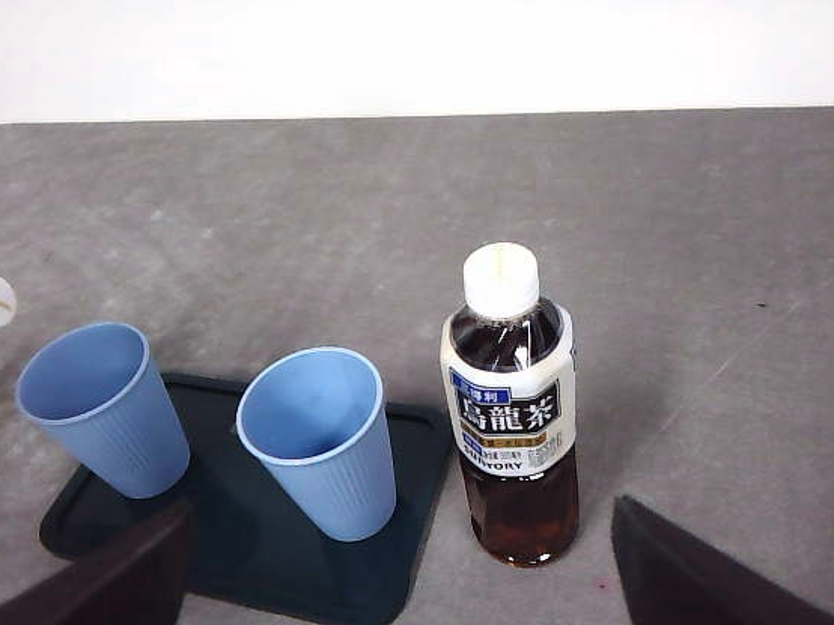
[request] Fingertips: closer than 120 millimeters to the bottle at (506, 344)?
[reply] No.
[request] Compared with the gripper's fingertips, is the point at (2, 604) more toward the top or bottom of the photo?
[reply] Bottom.
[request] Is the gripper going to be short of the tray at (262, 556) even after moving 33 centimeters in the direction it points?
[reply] No.
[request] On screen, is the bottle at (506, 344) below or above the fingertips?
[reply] Above.
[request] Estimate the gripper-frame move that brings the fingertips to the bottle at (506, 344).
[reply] 42 millimeters to the right, 25 millimeters down, 161 millimeters forward.
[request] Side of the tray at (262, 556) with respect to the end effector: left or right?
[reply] Left.
